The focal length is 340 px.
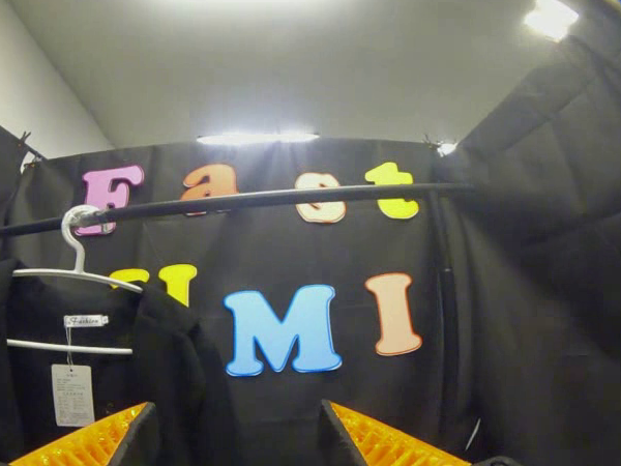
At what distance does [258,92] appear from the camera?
229.3 centimetres

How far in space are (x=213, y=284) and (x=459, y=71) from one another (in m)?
2.487

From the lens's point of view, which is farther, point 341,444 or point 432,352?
point 432,352

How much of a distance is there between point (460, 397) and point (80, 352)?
1.076 meters

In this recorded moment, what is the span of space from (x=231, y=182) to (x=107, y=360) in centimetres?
94.1

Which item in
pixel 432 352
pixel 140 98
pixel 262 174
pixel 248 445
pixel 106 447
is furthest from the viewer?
pixel 140 98

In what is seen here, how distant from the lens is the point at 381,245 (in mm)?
1116

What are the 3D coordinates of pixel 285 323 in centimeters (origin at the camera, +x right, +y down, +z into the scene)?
(-7.1, 31.1, 96.7)

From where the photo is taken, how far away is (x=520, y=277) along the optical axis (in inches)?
32.18

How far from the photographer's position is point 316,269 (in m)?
1.053

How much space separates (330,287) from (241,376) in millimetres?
417

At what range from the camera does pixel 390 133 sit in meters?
2.892

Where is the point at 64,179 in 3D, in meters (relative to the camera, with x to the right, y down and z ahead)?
(-0.998, -0.287, 1.084)

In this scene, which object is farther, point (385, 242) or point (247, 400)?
point (385, 242)

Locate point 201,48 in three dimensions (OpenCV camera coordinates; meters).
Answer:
(-0.624, -1.405, 1.780)

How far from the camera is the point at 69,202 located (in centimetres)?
104.0

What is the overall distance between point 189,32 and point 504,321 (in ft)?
7.487

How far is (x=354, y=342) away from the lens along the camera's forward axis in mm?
965

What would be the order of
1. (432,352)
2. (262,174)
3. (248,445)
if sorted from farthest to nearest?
(262,174) → (432,352) → (248,445)

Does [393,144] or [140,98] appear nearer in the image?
[393,144]

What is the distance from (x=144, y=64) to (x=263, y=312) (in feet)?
6.676

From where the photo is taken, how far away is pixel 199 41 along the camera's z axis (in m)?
1.726

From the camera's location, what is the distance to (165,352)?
337 mm
